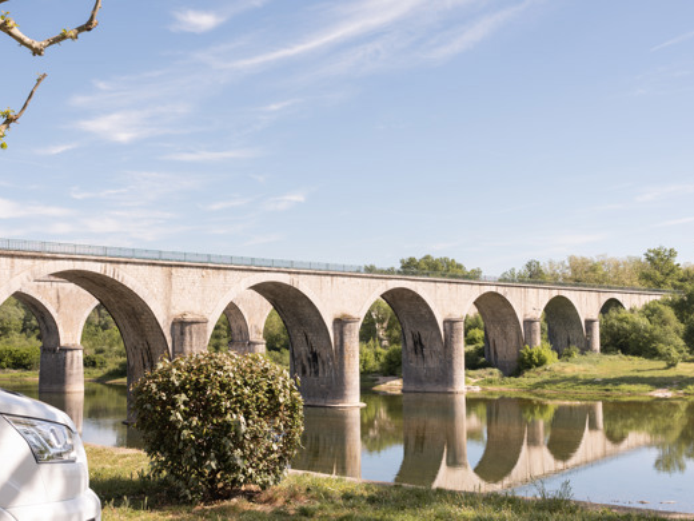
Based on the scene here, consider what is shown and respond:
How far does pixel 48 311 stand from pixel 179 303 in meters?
12.7

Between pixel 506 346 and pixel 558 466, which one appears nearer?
pixel 558 466

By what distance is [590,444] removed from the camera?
21137 mm

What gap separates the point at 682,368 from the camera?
41607mm

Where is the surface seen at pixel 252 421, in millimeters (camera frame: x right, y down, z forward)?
(-1048, 1790, 7883)

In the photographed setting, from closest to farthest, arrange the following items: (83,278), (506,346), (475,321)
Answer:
(83,278), (506,346), (475,321)

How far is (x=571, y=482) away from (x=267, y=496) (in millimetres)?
9496

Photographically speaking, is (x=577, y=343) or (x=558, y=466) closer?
(x=558, y=466)

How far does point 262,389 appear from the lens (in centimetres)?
808

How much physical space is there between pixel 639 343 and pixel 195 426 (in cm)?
4815

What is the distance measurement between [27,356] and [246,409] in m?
44.6

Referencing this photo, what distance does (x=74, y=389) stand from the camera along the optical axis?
36.4 m

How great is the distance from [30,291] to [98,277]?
12146 mm

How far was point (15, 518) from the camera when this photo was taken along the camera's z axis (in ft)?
11.1

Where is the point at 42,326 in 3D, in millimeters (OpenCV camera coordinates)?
(-15820, 3428, 36690)

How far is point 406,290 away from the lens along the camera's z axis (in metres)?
37.6

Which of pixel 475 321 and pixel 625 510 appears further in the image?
pixel 475 321

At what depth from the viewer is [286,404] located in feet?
27.2

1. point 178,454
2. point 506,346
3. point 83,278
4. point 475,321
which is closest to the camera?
point 178,454

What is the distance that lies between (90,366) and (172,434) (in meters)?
44.9

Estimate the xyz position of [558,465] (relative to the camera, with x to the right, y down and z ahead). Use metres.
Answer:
(5.27, 5.11, 17.69)

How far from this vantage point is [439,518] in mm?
7218

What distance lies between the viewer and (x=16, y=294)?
1450 inches
